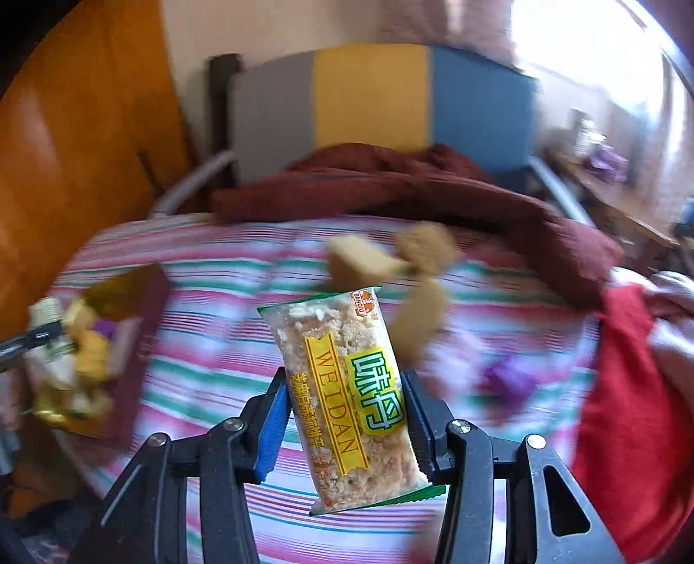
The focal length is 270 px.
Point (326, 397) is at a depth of 3.8 in.
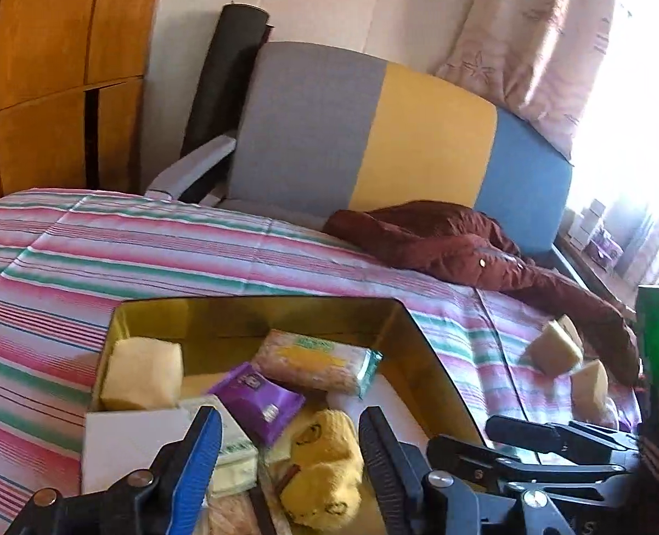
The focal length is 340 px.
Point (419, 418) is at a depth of 11.1 in.
